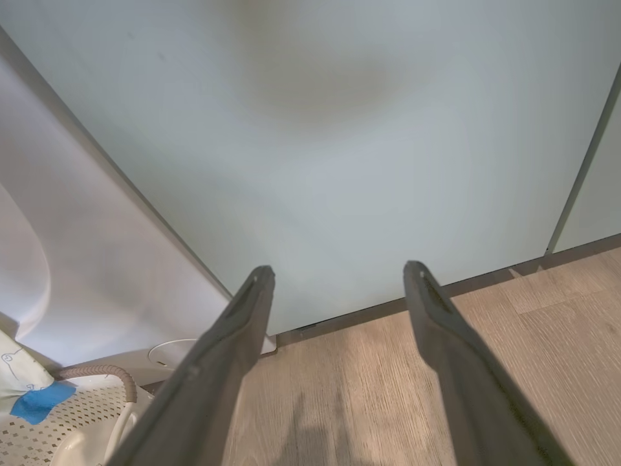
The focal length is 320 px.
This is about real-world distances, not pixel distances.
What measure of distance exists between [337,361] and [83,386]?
36.6 cm

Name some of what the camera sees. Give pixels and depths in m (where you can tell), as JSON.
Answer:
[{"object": "basket", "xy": [55, 421]}, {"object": "machine", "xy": [24, 226], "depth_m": 0.288}]

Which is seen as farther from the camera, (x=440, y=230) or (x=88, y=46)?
(x=440, y=230)

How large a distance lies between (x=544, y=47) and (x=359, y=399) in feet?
1.509

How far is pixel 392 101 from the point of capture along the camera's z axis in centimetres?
23.5

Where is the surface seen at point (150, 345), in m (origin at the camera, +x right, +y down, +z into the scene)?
(-0.214, 0.151, 0.439)

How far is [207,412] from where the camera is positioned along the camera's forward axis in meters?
0.066

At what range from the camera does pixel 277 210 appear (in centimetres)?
29.7

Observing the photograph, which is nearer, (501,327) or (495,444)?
(495,444)

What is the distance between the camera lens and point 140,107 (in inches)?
8.55

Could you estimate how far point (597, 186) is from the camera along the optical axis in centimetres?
33.6

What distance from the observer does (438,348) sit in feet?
0.256

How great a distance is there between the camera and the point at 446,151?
0.276 m

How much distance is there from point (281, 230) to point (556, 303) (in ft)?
1.481

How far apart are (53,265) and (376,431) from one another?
1.377 ft

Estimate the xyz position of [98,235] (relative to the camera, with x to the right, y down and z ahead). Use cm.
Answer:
(-18.7, 0.2, 29.1)

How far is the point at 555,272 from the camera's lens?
0.490 m

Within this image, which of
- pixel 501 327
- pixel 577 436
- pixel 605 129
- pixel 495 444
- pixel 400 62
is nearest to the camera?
pixel 495 444
